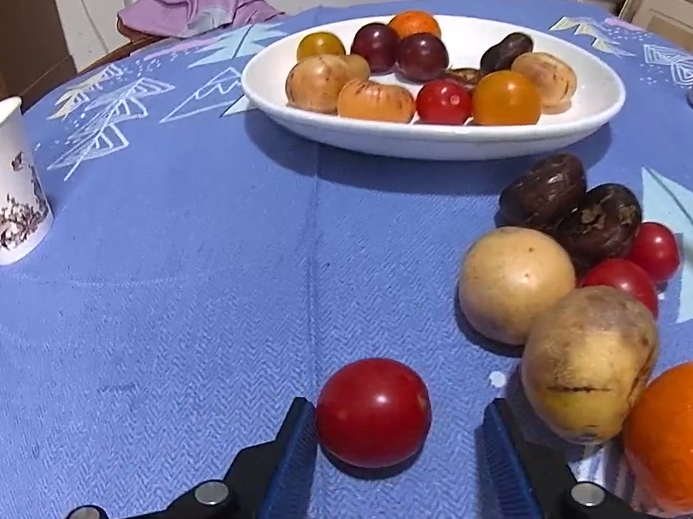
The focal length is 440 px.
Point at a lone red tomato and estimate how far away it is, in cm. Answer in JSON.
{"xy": [374, 412], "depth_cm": 10.8}
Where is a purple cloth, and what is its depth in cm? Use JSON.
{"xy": [190, 6], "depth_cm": 79.6}
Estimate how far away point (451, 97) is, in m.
0.213
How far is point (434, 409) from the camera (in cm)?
13.9
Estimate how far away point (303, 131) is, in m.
0.213
